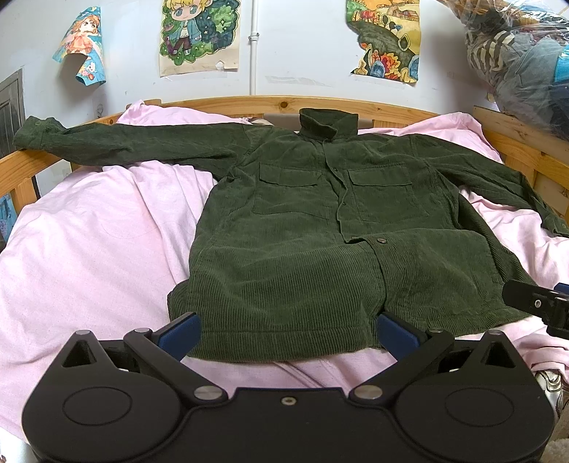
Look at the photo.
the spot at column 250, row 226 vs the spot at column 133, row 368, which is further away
the spot at column 250, row 226

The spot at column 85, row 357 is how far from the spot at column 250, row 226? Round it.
roughly 36 cm

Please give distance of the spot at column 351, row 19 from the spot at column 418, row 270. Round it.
roughly 81 cm

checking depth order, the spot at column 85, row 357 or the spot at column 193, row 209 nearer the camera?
the spot at column 85, row 357

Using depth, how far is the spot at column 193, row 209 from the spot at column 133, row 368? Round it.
roughly 34 cm

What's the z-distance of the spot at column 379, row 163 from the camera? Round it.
roughly 62 cm

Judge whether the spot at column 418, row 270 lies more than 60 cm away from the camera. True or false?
false

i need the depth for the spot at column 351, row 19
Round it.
roughly 65 cm

